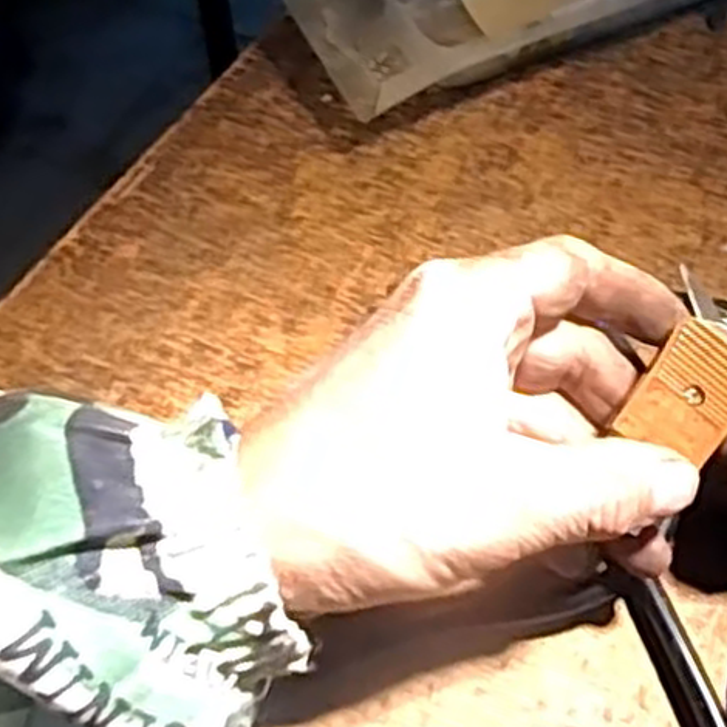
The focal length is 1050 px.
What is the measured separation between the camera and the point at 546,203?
0.40 m

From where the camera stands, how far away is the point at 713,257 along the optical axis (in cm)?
38.5

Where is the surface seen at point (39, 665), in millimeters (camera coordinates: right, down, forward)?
(-62, 59, 237)

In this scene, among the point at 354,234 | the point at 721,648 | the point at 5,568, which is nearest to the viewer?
the point at 5,568

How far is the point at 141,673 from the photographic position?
24.5 centimetres

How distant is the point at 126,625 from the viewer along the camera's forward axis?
0.24m

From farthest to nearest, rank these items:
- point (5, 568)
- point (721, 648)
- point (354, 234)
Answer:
point (354, 234), point (721, 648), point (5, 568)

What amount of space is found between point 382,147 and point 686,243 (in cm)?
12.7

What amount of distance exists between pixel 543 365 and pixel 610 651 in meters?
0.09

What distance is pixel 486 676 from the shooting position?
12.52 inches

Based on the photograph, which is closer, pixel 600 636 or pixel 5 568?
pixel 5 568

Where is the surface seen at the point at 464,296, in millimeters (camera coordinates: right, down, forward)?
(27, -18, 274)

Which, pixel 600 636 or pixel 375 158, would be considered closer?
pixel 600 636

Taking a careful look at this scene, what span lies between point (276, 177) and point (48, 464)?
18.9cm

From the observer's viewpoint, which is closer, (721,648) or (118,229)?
(721,648)

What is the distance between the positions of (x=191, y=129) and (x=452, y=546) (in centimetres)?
24.0

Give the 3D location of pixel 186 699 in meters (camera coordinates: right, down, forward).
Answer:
(-0.036, 0.072, 0.254)

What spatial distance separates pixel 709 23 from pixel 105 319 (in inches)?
11.27

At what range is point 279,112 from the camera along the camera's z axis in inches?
17.07

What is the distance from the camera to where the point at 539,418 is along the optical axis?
30.9cm

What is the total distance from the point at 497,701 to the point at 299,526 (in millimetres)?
100

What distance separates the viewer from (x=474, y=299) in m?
0.27

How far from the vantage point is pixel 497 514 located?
25.6cm
